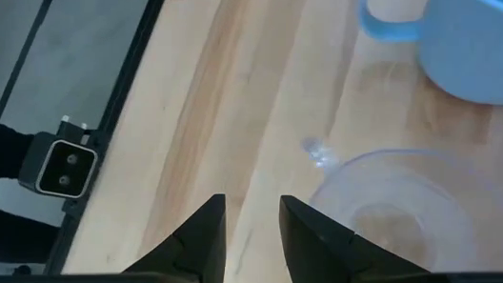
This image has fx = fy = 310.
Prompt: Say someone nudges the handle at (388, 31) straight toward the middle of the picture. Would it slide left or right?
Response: left

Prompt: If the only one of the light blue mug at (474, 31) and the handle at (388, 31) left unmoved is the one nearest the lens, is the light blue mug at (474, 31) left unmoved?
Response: yes

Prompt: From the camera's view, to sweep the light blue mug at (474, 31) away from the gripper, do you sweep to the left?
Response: no

